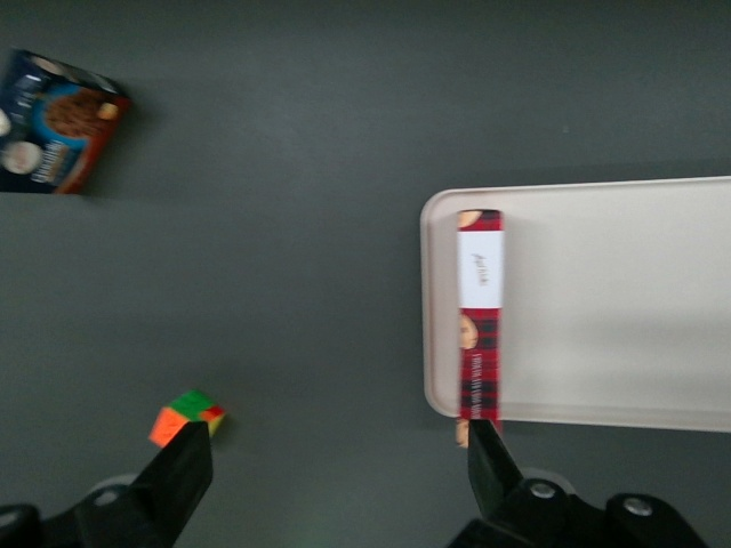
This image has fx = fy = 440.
[request] With respect to the gripper, is the tray at 617,296 located on the left or on the right? Return JSON.
[reply] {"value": "right"}
[request] how far ahead along the gripper direction is the tray at 617,296
Report lengths in cm. Return JSON.
[reply] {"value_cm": 28.9}
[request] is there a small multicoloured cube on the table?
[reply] yes, there is
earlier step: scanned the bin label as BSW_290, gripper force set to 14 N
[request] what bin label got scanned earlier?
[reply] BSW_290
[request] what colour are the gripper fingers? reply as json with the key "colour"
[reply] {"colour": "black"}
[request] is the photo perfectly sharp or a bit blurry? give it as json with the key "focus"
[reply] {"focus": "a bit blurry"}
